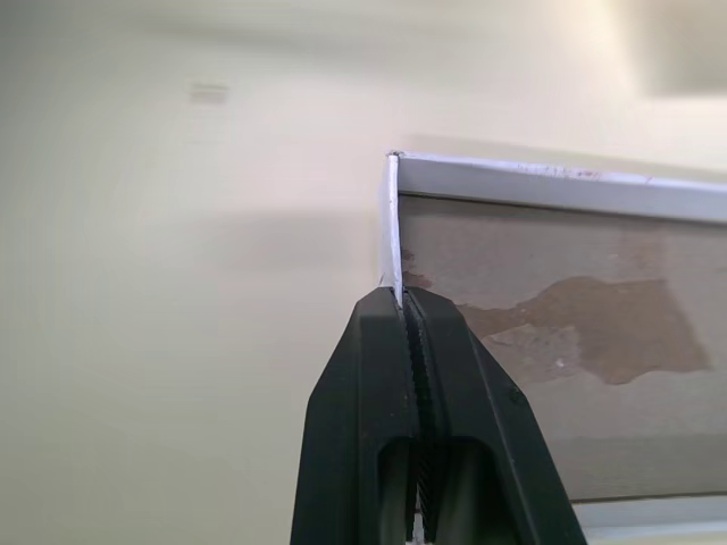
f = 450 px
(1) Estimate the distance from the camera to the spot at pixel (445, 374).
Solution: about 6.5 cm
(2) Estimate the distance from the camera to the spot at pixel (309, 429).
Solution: about 6.1 cm
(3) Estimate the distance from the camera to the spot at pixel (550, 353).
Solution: about 11.9 cm
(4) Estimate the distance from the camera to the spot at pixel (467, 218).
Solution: about 12.2 cm
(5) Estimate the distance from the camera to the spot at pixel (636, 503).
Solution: about 11.3 cm
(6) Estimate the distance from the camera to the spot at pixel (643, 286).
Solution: about 13.1 cm
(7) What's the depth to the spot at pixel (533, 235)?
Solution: about 12.6 cm
